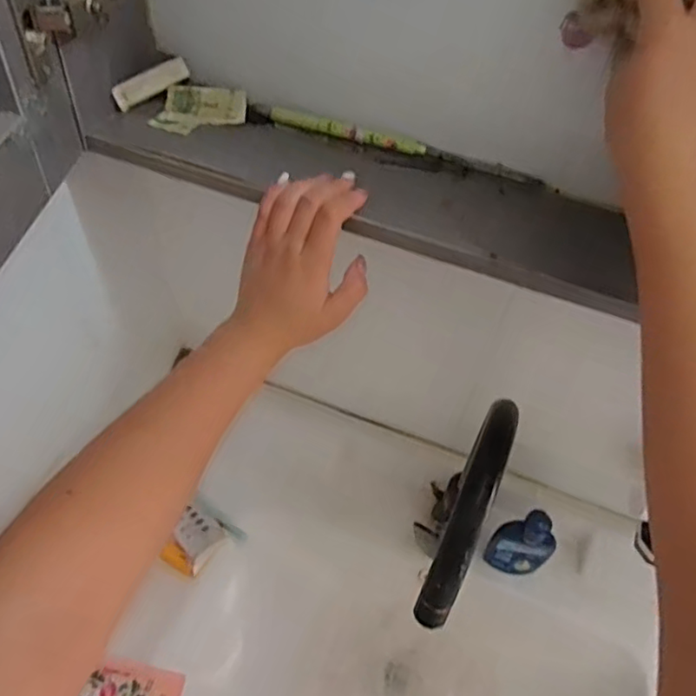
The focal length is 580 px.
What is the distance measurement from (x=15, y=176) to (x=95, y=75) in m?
0.12

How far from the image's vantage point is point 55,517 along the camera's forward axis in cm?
28.9

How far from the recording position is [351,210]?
0.40 metres

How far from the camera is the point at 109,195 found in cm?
55.1

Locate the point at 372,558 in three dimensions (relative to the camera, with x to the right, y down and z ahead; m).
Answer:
(0.031, 0.264, 0.733)

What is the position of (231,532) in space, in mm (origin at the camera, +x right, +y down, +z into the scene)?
(-134, 212, 672)

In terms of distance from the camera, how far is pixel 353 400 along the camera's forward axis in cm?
63.9

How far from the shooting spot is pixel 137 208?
57.9 centimetres

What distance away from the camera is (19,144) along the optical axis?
360 millimetres

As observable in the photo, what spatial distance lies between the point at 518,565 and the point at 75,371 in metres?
0.53

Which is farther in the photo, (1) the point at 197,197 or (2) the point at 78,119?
(1) the point at 197,197

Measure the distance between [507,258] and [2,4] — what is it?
0.33 metres

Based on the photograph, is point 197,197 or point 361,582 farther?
point 361,582

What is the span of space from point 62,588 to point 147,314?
40.0 cm

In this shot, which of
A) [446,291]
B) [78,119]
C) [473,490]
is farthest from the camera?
[446,291]

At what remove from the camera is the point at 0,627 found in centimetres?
25.6

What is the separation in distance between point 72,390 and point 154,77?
0.32 metres

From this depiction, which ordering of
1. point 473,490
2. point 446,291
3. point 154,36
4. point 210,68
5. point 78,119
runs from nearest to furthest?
1. point 473,490
2. point 78,119
3. point 154,36
4. point 210,68
5. point 446,291

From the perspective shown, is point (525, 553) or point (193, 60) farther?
point (525, 553)

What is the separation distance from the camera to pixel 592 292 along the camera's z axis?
36.6 cm

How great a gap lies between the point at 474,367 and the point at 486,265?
250 millimetres

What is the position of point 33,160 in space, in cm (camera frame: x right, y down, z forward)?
(-20.1, -12.0, 37.4)

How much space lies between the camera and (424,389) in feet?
2.08
